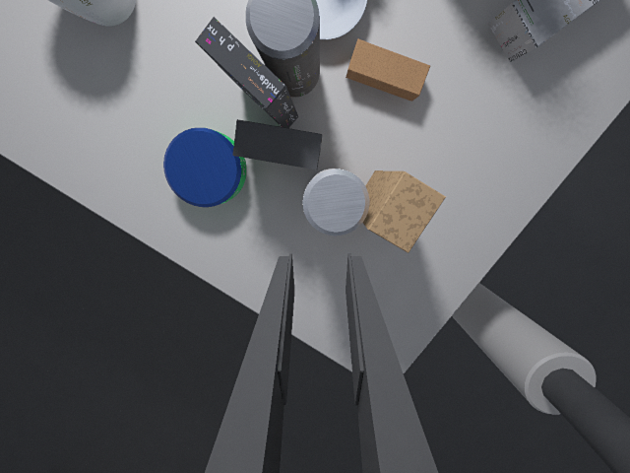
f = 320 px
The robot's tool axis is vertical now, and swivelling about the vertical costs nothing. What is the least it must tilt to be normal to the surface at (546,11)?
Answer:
0°.
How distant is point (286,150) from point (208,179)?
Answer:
10.4cm.
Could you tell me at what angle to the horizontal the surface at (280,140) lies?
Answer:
0°.
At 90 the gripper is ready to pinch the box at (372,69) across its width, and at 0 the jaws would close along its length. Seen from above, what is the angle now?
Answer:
19°.
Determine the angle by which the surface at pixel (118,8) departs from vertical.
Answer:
7°.
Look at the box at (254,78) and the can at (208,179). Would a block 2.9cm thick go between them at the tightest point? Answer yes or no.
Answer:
Yes.
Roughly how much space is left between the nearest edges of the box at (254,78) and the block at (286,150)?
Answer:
0.4cm.
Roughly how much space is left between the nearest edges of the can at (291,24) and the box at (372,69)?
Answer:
2.9cm.
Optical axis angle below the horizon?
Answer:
78°.
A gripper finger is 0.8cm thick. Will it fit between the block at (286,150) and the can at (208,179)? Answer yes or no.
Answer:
No.
